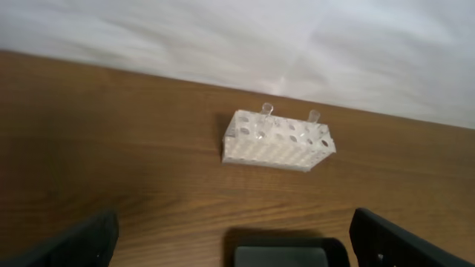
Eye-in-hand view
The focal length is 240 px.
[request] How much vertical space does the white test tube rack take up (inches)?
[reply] 3.5
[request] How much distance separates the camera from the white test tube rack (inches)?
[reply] 15.4
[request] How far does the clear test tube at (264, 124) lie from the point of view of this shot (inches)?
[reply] 15.8
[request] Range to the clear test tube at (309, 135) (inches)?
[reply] 16.5
